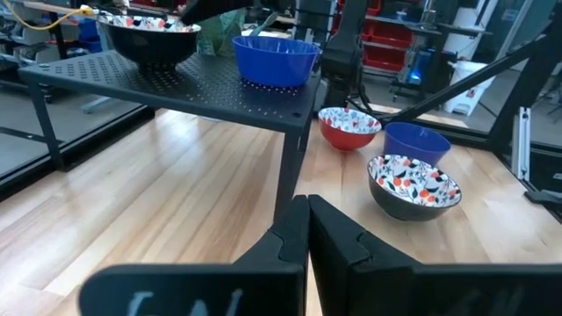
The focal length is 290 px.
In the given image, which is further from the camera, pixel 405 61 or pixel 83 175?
pixel 405 61

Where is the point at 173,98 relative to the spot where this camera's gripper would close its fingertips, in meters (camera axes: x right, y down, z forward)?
(-0.124, -0.083, 0.185)

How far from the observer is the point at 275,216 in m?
0.35

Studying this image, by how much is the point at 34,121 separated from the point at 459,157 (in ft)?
9.08

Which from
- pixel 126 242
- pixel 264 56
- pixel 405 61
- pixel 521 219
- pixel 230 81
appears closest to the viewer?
pixel 126 242

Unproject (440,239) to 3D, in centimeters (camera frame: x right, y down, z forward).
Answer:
(20.3, 10.1, 36.4)

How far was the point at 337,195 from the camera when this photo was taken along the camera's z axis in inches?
16.46

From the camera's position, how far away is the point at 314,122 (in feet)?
2.10

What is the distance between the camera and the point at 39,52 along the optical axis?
7.754 feet

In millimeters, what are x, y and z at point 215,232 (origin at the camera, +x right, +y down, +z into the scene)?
(-77, 82, 324)

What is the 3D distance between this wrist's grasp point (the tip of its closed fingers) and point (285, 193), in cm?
21.6

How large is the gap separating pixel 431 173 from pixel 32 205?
511mm

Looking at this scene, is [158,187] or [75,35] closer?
[158,187]

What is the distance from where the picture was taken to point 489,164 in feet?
1.89

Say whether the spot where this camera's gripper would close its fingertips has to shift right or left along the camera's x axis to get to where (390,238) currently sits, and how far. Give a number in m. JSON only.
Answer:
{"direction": "right", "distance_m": 0.124}

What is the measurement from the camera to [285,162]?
0.994 ft

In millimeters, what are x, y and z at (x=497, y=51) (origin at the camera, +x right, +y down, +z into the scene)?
(2684, -1371, 3522)

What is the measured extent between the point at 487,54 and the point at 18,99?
16.639 feet

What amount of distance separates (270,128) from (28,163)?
0.33 metres

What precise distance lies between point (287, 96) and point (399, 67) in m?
3.88

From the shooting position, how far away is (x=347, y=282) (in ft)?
0.20

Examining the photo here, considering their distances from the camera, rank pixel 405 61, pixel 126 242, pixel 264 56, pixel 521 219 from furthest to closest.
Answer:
pixel 405 61 > pixel 521 219 > pixel 264 56 > pixel 126 242

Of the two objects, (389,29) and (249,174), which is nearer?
(249,174)

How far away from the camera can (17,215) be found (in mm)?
307

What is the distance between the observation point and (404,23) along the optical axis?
3459mm

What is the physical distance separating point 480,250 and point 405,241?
3.85 inches

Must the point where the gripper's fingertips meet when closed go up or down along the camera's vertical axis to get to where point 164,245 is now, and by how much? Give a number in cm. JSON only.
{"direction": "down", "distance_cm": 7.1}
